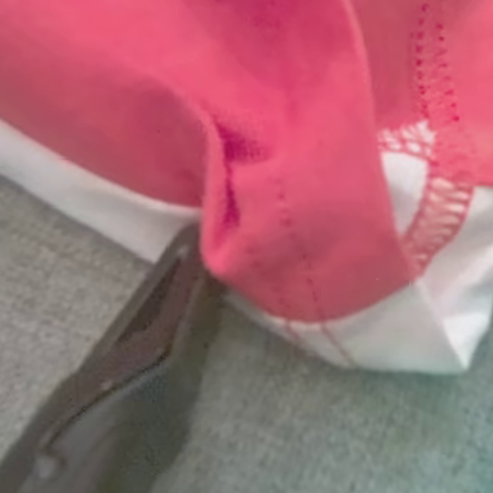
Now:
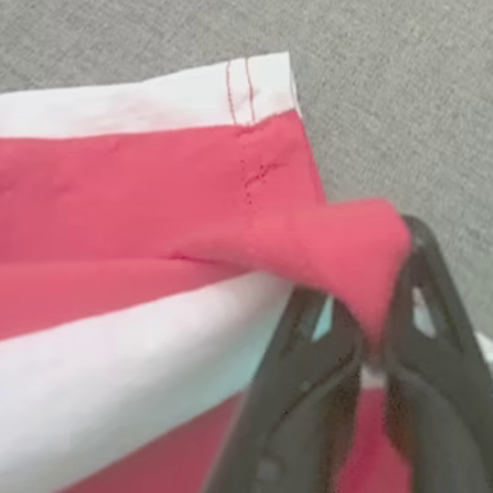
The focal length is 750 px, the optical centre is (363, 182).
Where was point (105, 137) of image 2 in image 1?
out of view
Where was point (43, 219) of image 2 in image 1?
out of view
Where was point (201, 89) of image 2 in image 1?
out of view
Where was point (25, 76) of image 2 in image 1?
out of view
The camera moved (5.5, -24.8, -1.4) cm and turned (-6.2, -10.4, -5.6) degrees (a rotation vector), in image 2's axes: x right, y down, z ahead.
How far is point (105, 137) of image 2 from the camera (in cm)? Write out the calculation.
Match in image 1: out of view, so can't triangulate
Estimated depth ≈ 19.5 cm
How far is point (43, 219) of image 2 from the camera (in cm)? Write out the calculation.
Match in image 1: out of view, so can't triangulate
Estimated depth ≈ 18.0 cm
